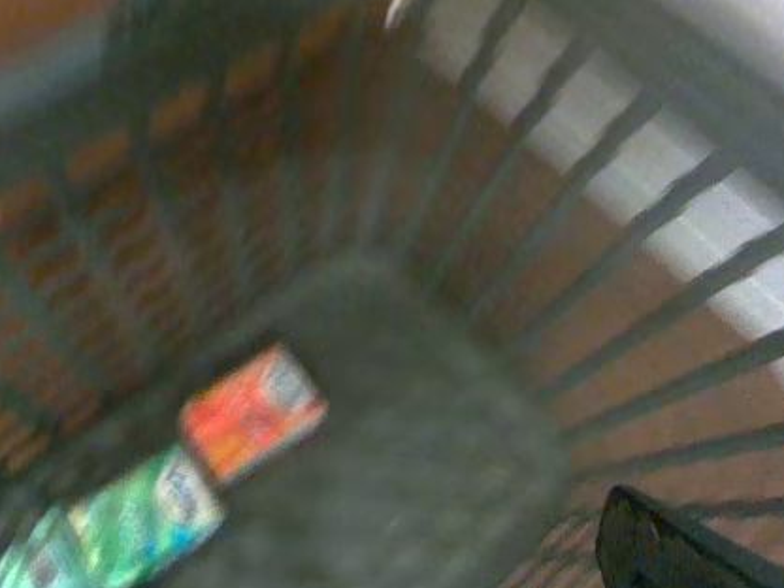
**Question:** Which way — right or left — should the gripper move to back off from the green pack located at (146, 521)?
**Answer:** Right.

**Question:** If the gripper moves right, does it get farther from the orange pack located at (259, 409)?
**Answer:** Yep.

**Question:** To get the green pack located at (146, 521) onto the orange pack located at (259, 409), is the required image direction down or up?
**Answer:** Up.

